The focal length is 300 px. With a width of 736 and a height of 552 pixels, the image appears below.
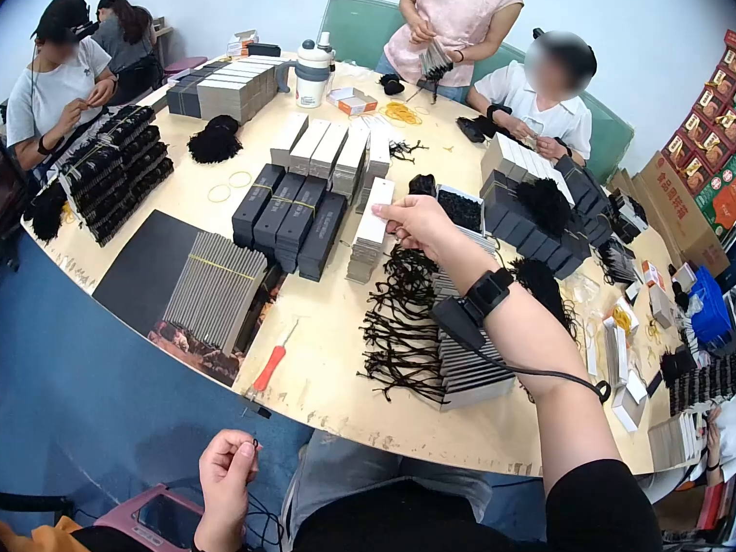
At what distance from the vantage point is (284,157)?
0.422 metres

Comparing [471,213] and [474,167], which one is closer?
[471,213]

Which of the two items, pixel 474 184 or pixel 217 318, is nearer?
pixel 217 318

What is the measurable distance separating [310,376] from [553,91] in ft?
3.809

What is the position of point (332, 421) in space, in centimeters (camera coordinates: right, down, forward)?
(-4.5, 18.1, 33.6)

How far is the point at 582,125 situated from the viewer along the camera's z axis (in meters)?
0.805

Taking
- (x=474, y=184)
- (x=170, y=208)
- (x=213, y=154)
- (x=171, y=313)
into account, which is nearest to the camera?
(x=171, y=313)

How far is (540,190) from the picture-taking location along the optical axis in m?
0.529

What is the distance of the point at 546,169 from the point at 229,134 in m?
0.740

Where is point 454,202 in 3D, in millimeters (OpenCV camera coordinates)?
(172, -147, 561)

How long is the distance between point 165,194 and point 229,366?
355 millimetres

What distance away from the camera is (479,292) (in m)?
0.303

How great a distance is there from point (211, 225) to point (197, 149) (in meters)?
0.216

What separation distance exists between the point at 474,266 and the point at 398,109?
0.657 metres

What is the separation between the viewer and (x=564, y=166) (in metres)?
0.620

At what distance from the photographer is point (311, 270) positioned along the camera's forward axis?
41.2 centimetres

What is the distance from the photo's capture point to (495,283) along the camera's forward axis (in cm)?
30.0

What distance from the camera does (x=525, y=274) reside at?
0.543m

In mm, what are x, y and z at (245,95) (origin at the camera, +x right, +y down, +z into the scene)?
(-281, -411, 545)

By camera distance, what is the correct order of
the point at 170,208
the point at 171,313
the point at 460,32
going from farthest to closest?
the point at 460,32 > the point at 170,208 > the point at 171,313

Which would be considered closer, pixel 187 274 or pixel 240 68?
pixel 187 274

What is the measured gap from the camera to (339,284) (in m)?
0.438

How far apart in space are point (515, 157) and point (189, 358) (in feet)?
2.401
